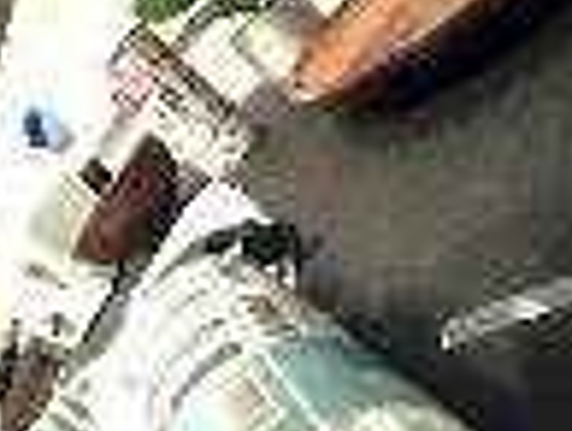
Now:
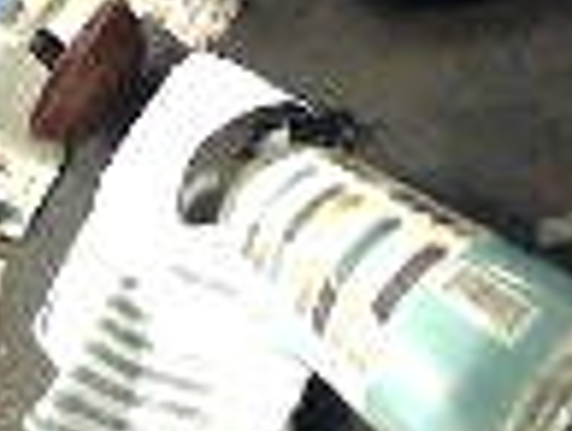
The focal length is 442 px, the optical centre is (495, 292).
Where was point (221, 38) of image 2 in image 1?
[237, 167]
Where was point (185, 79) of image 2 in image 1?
[201, 206]
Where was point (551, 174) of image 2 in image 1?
[477, 261]
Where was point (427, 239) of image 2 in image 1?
[230, 340]
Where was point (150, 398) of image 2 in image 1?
out of view
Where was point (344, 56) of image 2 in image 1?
[318, 173]
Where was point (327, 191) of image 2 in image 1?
[192, 294]
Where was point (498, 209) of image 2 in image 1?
[412, 309]
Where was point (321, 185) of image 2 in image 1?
[191, 289]
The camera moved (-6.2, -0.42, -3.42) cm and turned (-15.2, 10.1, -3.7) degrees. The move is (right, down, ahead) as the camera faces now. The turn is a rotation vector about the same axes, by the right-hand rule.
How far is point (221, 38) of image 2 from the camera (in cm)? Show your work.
In image 1: (237, 167)
Lens distortion: too large to triangulate
Depth ≈ 35.9 cm
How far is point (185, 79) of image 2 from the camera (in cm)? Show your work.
In image 1: (201, 206)
Lens distortion: too large to triangulate
Depth ≈ 32.5 cm
